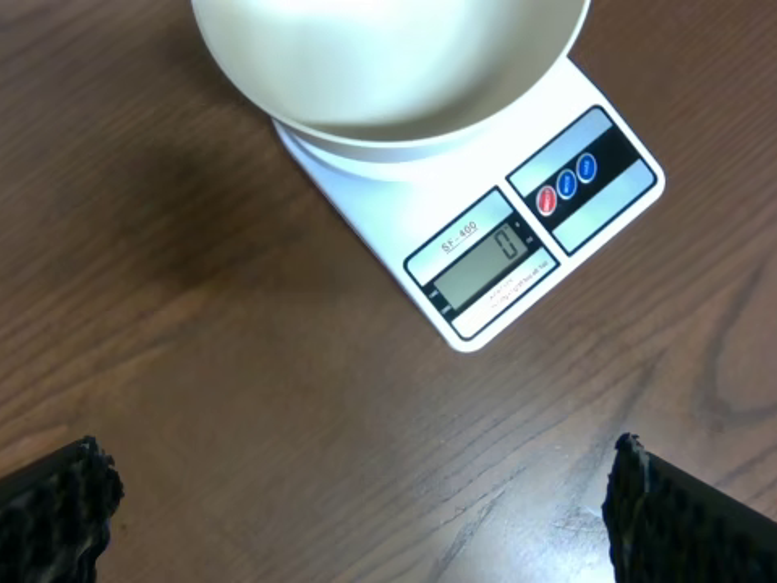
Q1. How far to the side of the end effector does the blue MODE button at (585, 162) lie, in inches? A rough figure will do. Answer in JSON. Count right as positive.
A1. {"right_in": 5}

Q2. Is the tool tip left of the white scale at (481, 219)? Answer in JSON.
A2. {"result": true}

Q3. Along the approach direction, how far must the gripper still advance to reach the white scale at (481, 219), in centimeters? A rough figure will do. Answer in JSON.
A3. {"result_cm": 20}

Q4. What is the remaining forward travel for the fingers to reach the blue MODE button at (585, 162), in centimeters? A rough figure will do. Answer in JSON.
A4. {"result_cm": 22}

